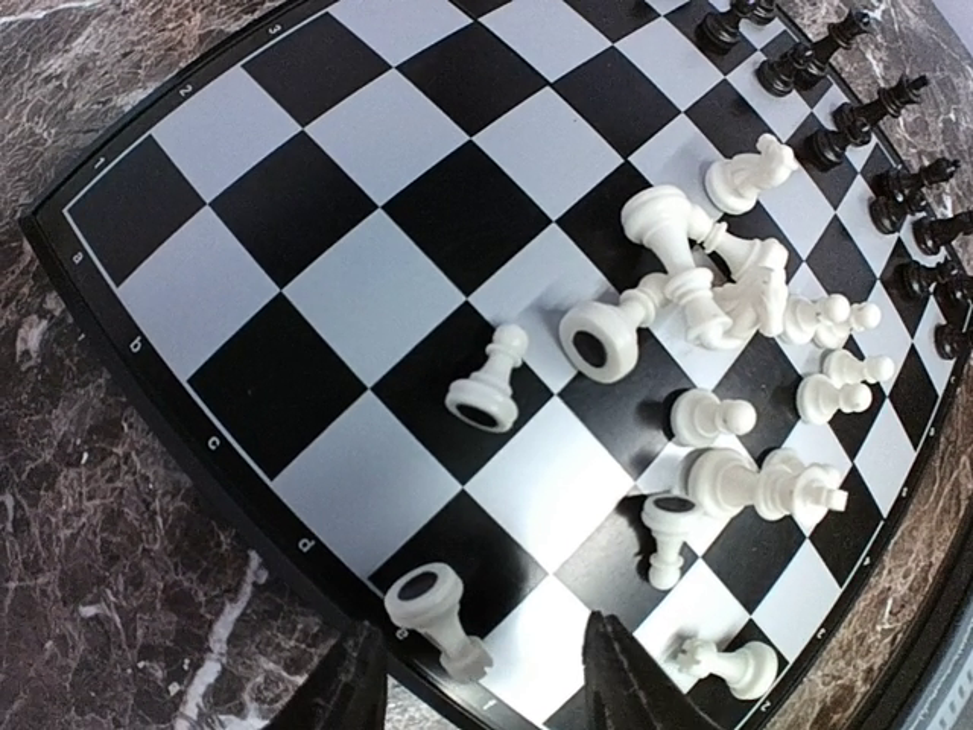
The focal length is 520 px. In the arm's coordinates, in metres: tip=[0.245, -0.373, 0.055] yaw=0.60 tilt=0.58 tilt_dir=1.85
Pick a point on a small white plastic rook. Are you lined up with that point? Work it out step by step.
Small white plastic rook: pixel (423, 596)
Where the gripper would land: (464, 605)
Error right in the picture ≈ -0.010 m
Error up in the picture ≈ 0.005 m
Picture right, in the arm's axes = (cos(yaw), sin(yaw)) = (cos(0.60), sin(0.60)) = (0.825, 0.565)
Picture up, in the arm's axes = (-sin(yaw), cos(yaw)) = (-0.565, 0.825)
Move = error right × picture right + error up × picture up = -0.010 × (0.825, 0.565) + 0.005 × (-0.565, 0.825) = (-0.011, -0.002) m
New position = tip + move = (0.245, -0.373) + (-0.011, -0.002) = (0.234, -0.375) m
Length of the move = √((-0.011)² + (-0.002)²) = 0.011 m
Lined up (within 0.02 m)? 0.011 < 0.02, so yes
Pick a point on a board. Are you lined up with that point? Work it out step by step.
Board: pixel (295, 247)
Where the gripper would land: (464, 605)
Error right in the picture ≈ -0.040 m
Error up in the picture ≈ 0.087 m
Picture right, in the arm's axes = (cos(yaw), sin(yaw)) = (cos(0.60), sin(0.60)) = (0.825, 0.565)
Picture up, in the arm's axes = (-sin(yaw), cos(yaw)) = (-0.565, 0.825)
Move = error right × picture right + error up × picture up = -0.040 × (0.825, 0.565) + 0.087 × (-0.565, 0.825) = (-0.082, 0.049) m
New position = tip + move = (0.245, -0.373) + (-0.082, 0.049) = (0.163, -0.324) m
Length of the move = √((-0.082)² + 0.049²) = 0.096 m
Lined up (within 0.02 m)? 0.096 ≥ 0.02, so no
